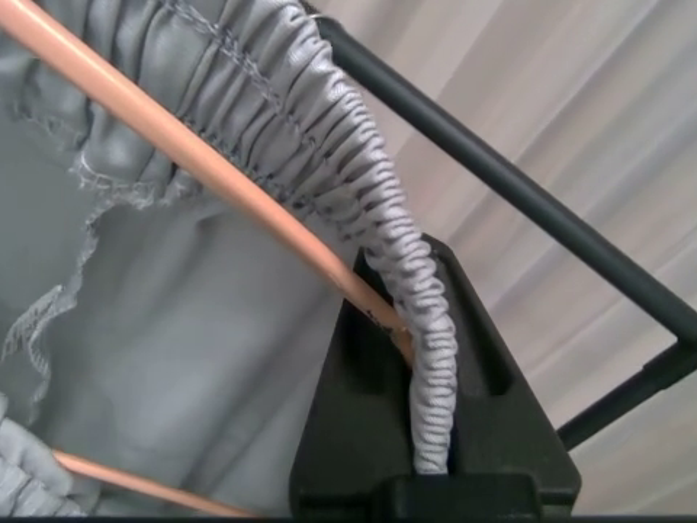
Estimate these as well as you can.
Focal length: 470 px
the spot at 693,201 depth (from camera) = 35.2 in.
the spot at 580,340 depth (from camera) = 42.5 in.
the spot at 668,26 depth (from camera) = 31.2 in.
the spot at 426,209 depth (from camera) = 41.4 in.
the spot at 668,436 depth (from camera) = 43.0 in.
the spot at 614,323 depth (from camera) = 40.9 in.
